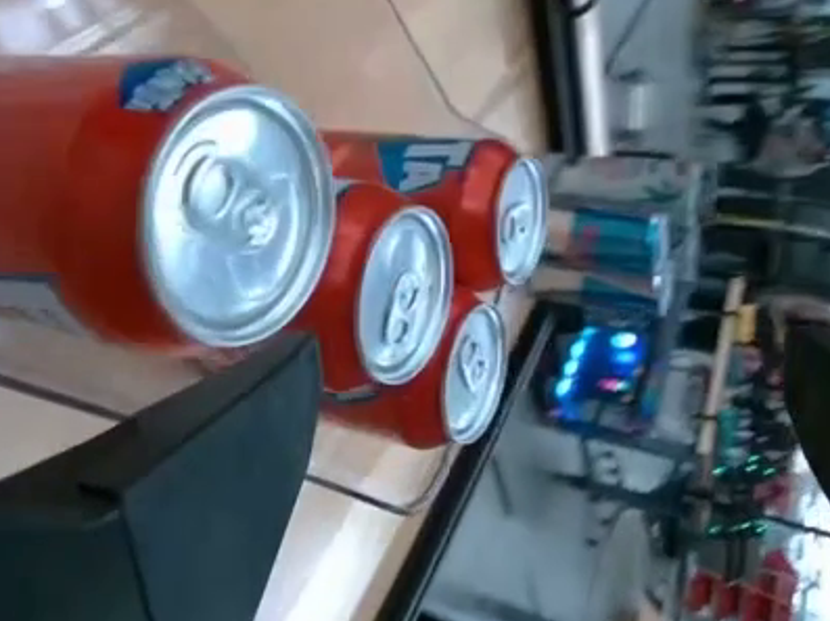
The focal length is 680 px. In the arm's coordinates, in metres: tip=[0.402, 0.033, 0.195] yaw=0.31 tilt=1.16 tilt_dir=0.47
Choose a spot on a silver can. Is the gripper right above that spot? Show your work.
Silver can: at (239, 187)
Going straight down, the gripper lands at: (193, 310)
Gap right in the image: about 0.014 m
Gap up in the image: about 0.024 m
Image right, in the arm's axes = (cos(yaw), sin(yaw)) = (cos(0.31), sin(0.31)) = (0.952, 0.305)
Image up, in the arm's axes = (-sin(yaw), cos(yaw)) = (-0.305, 0.952)
Move = gap right * image right + gap up * image up = 0.014 * (0.952, 0.305) + 0.024 * (-0.305, 0.952) = (0.006, 0.027) m
Goal = tip + move = (0.402, 0.033) + (0.006, 0.027) = (0.408, 0.060) m
Distance to move = sqrt(0.006^2 + 0.027^2) = 0.028 m
Lined up (within 0.02 m)? 0.028 >= 0.02, so no
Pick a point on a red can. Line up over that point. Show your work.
Red can: at (415, 408)
Going straight down, the gripper lands at: (193, 310)
Gap right in the image: about 0.105 m
Gap up in the image: about -0.067 m
Image right, in the arm's axes = (cos(yaw), sin(yaw)) = (cos(0.31), sin(0.31)) = (0.952, 0.305)
Image up, in the arm's axes = (-sin(yaw), cos(yaw)) = (-0.305, 0.952)
Move = gap right * image right + gap up * image up = 0.105 * (0.952, 0.305) + (-0.067) * (-0.305, 0.952) = (0.120, -0.032) m
Goal = tip + move = (0.402, 0.033) + (0.120, -0.032) = (0.522, 0.001) m
Distance to move = sqrt(0.120^2 + (-0.032)^2) = 0.124 m
Already lined up (within 0.02 m)? 0.124 >= 0.02, so no
